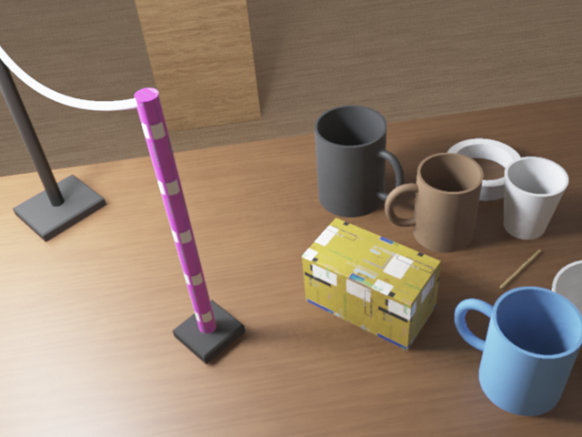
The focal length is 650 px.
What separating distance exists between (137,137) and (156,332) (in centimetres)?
174.8

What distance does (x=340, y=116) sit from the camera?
807 mm

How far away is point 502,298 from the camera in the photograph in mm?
587

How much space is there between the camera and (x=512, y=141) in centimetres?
90.1

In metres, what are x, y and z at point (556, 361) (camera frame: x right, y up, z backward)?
(0.224, -0.121, -0.542)

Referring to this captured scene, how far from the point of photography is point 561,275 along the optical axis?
67.2 cm

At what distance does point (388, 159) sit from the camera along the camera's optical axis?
0.749 metres

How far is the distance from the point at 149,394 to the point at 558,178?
0.509 metres

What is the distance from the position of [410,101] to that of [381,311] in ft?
6.095

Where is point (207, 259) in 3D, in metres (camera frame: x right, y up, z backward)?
(-0.100, -0.049, -0.781)

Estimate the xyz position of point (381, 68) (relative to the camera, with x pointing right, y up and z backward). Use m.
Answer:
(0.361, 0.597, -2.575)

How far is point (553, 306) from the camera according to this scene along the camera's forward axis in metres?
0.595

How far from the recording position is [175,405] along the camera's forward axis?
0.640 meters

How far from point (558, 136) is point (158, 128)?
62.6 cm

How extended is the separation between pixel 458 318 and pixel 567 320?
0.099 m

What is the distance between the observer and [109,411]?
641 millimetres

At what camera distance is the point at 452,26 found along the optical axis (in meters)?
2.781

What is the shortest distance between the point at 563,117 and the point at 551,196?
0.281 metres

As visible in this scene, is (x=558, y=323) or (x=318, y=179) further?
(x=318, y=179)
